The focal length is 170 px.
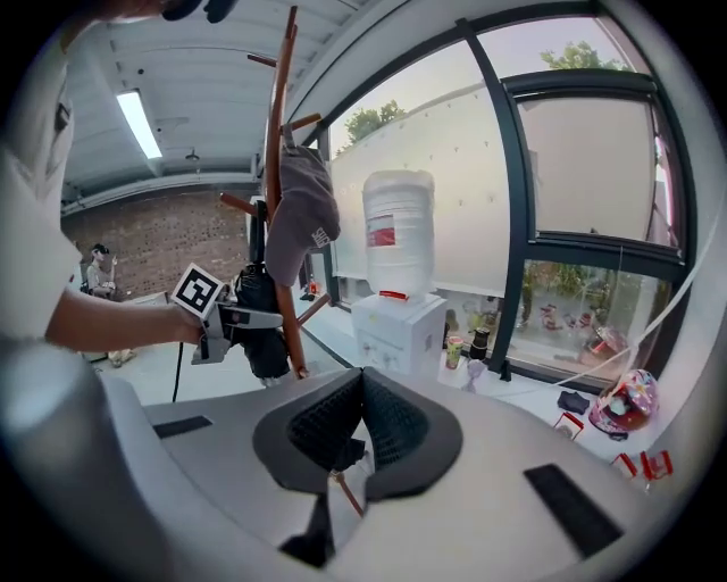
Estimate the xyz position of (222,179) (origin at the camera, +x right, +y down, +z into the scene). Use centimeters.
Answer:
(-252.3, -190.7, 220.7)

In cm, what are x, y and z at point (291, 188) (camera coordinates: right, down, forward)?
(-11.4, -15.2, 23.2)

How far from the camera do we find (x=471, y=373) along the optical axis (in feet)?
2.306

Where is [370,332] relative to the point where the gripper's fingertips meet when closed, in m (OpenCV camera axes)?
(0.029, 0.123, 0.543)

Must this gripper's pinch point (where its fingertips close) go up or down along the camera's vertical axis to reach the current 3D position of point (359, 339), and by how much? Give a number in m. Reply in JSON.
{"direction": "down", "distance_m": 0.171}

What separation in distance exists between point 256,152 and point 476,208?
3.429 meters

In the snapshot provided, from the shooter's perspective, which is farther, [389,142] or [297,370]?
[389,142]

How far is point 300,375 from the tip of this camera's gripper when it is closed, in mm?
308

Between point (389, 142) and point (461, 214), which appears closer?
point (461, 214)

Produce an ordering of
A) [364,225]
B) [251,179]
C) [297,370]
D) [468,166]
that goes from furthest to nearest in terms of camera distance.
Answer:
[251,179] > [364,225] > [468,166] > [297,370]

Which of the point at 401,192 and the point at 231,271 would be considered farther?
the point at 231,271

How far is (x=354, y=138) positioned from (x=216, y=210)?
2.805 meters

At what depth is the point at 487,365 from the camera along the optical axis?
2.733ft

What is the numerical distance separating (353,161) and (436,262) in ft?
3.870

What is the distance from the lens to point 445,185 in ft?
2.850

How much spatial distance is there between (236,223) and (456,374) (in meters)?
3.832

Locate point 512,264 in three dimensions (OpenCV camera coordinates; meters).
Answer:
(0.692, -0.106, 0.657)

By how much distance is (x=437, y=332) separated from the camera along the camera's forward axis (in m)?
0.655

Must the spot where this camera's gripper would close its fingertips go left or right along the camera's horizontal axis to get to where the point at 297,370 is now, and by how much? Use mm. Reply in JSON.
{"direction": "left", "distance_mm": 143}

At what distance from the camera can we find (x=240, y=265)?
112.30 inches

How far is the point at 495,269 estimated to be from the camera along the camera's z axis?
2.566 ft

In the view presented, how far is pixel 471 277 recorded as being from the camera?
35.20 inches

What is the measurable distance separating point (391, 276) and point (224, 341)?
514mm

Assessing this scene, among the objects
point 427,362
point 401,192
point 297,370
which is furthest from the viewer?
point 427,362

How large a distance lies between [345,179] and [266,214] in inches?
60.50

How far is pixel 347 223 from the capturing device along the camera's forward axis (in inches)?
63.56

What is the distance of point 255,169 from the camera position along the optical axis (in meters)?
2.429
